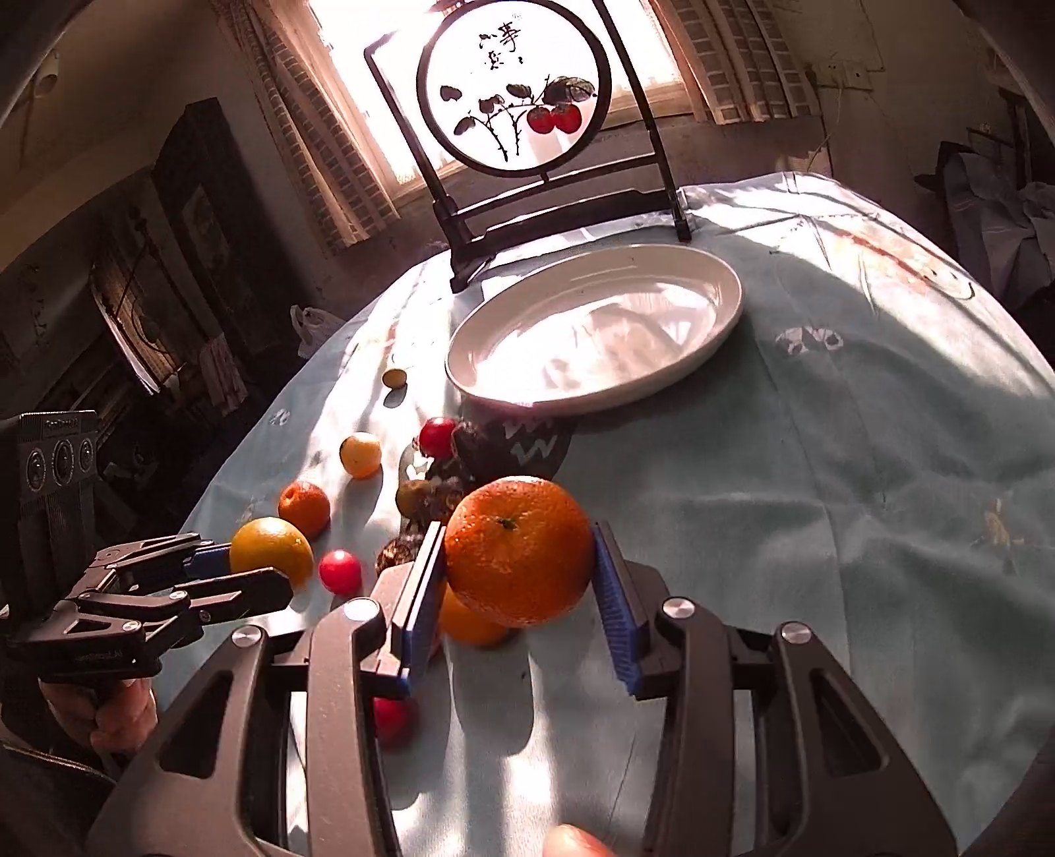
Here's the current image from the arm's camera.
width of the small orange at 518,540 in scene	4.1 centimetres
